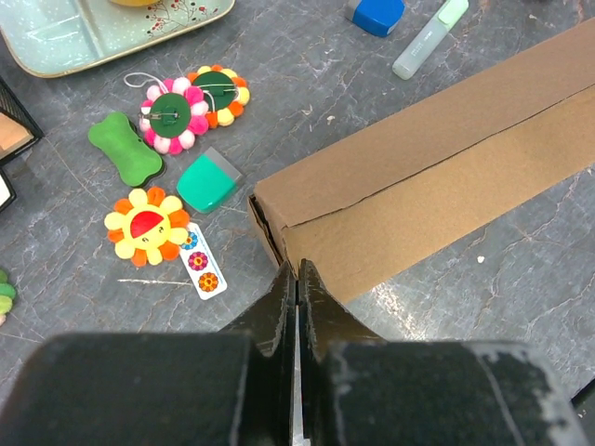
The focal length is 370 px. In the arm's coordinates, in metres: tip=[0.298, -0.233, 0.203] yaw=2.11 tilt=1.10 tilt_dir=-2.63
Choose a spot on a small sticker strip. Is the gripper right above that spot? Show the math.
Small sticker strip: at (205, 274)
Spot straight below the gripper: (291, 290)
Offset right in the image ~ -0.078 m
Offset up in the image ~ 0.014 m
Image right, in the arm's axes = (cos(yaw), sin(yaw)) = (cos(2.11), sin(2.11)) = (-0.513, 0.858)
Image up, in the arm's axes = (-sin(yaw), cos(yaw)) = (-0.858, -0.513)
Move = offset right * image right + offset up * image up = -0.078 * (-0.513, 0.858) + 0.014 * (-0.858, -0.513) = (0.028, -0.074) m
New position = tip + move = (0.298, -0.233) + (0.028, -0.074) = (0.326, -0.307) m
Length of the move = sqrt(0.028**2 + (-0.074)**2) = 0.079 m
Lined up (within 0.02 m)? 0.079 >= 0.02, so no
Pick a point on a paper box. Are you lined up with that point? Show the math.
Paper box: at (370, 204)
Spot straight below the gripper: (291, 290)
Offset right in the image ~ 0.033 m
Offset up in the image ~ 0.030 m
Image right, in the arm's axes = (cos(yaw), sin(yaw)) = (cos(2.11), sin(2.11)) = (-0.513, 0.858)
Image up, in the arm's axes = (-sin(yaw), cos(yaw)) = (-0.858, -0.513)
Move = offset right * image right + offset up * image up = 0.033 * (-0.513, 0.858) + 0.030 * (-0.858, -0.513) = (-0.043, 0.013) m
New position = tip + move = (0.298, -0.233) + (-0.043, 0.013) = (0.255, -0.220) m
Length of the move = sqrt((-0.043)**2 + 0.013**2) = 0.045 m
Lined up (within 0.02 m)? 0.045 >= 0.02, so no
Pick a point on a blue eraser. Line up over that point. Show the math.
Blue eraser: at (376, 18)
Spot straight below the gripper: (291, 290)
Offset right in the image ~ 0.087 m
Offset up in the image ~ 0.273 m
Image right, in the arm's axes = (cos(yaw), sin(yaw)) = (cos(2.11), sin(2.11)) = (-0.513, 0.858)
Image up, in the arm's axes = (-sin(yaw), cos(yaw)) = (-0.858, -0.513)
Move = offset right * image right + offset up * image up = 0.087 * (-0.513, 0.858) + 0.273 * (-0.858, -0.513) = (-0.279, -0.065) m
New position = tip + move = (0.298, -0.233) + (-0.279, -0.065) = (0.019, -0.298) m
Length of the move = sqrt((-0.279)**2 + (-0.065)**2) = 0.286 m
Already lined up (within 0.02 m)? 0.286 >= 0.02, so no
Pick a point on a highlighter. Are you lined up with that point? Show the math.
Highlighter: at (444, 19)
Spot straight below the gripper: (291, 290)
Offset right in the image ~ 0.161 m
Offset up in the image ~ 0.279 m
Image right, in the arm's axes = (cos(yaw), sin(yaw)) = (cos(2.11), sin(2.11)) = (-0.513, 0.858)
Image up, in the arm's axes = (-sin(yaw), cos(yaw)) = (-0.858, -0.513)
Move = offset right * image right + offset up * image up = 0.161 * (-0.513, 0.858) + 0.279 * (-0.858, -0.513) = (-0.322, -0.005) m
New position = tip + move = (0.298, -0.233) + (-0.322, -0.005) = (-0.024, -0.238) m
Length of the move = sqrt((-0.322)**2 + (-0.005)**2) = 0.322 m
Lined up (within 0.02 m)? 0.322 >= 0.02, so no
